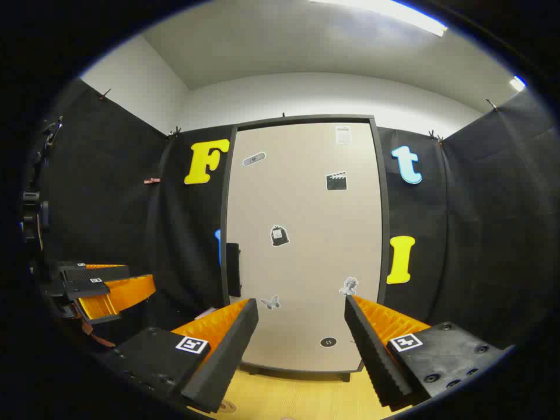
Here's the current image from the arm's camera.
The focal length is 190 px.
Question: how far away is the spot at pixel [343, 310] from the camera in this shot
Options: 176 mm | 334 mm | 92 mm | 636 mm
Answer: 334 mm

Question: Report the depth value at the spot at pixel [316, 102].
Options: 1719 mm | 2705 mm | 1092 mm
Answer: 1092 mm

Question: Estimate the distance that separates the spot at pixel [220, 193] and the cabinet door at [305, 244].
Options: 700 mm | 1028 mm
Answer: 700 mm

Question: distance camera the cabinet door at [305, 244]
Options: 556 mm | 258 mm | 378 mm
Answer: 378 mm

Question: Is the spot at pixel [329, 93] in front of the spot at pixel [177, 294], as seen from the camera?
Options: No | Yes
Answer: No

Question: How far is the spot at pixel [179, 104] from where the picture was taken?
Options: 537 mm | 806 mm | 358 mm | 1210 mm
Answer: 1210 mm

